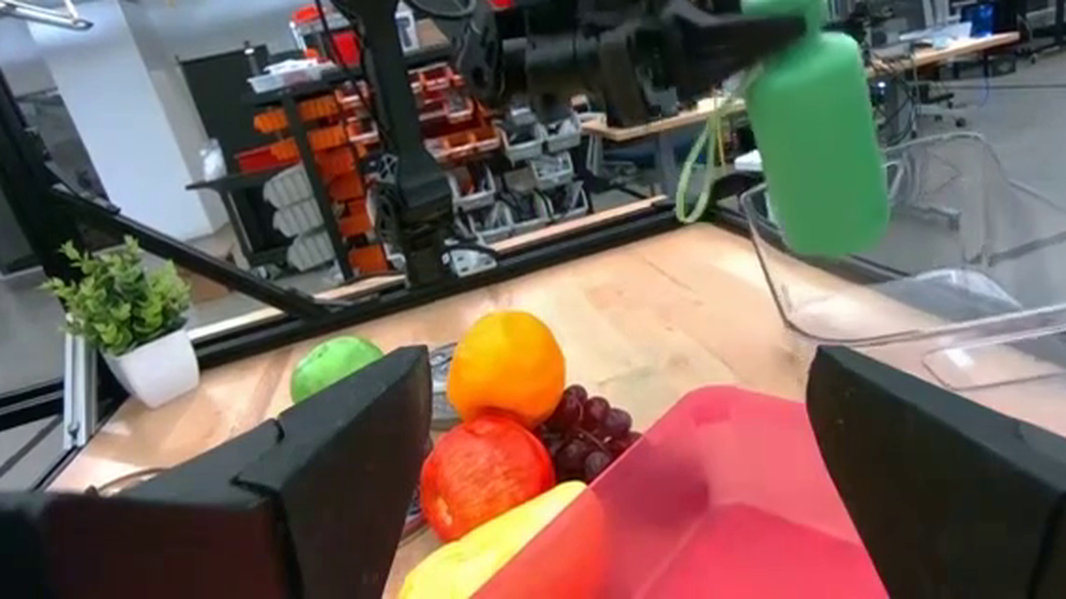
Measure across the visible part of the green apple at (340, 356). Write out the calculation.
Physical size ≈ 6.6 cm
Edges: (290, 383), (370, 341)
Size in the image = √((370 − 290)² + (383 − 341)²) = 90 px
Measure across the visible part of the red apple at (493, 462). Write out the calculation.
Physical size ≈ 7.0 cm
Edges: (422, 501), (536, 439)
Size in the image = √((536 − 422)² + (501 − 439)²) = 130 px
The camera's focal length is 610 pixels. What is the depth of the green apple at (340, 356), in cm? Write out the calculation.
Distance = focal length × physical size / size in the image = 610 × 6.6 / 90 = 44.7 cm
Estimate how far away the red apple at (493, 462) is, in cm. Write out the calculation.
Distance = focal length × physical size / size in the image = 610 × 7.0 / 130 = 32.8 cm
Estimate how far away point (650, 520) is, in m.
0.285
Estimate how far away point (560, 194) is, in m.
2.399
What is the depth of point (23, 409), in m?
0.673
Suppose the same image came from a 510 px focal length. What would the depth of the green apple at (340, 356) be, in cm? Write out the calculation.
Distance = focal length × physical size / size in the image = 510 × 6.6 / 90 = 37.4 cm
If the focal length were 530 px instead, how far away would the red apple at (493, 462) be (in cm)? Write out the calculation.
Distance = focal length × physical size / size in the image = 530 × 7.0 / 130 = 28.5 cm
